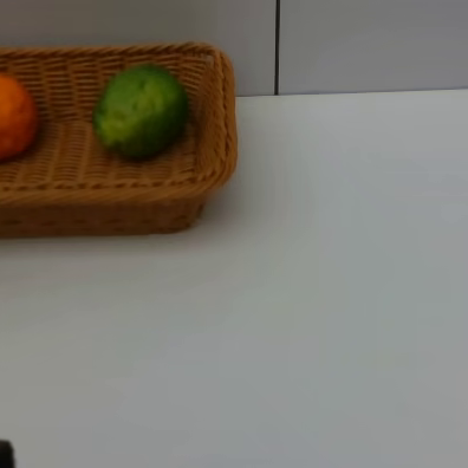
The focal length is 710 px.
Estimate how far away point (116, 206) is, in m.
0.509
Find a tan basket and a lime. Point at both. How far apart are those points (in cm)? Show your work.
Tan basket: pixel (69, 188), depth ~ 49.1 cm
Lime: pixel (142, 106), depth ~ 55.9 cm
Difference across the image ~ 8.4 cm
Depth difference = 55.9 - 49.1 = 6.8 cm
Distance = sqrt(difference across the image**2 + depth difference**2) = sqrt(8.4**2 + 6.8**2) = 10.8 cm
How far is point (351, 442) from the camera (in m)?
0.423
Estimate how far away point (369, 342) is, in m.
0.477
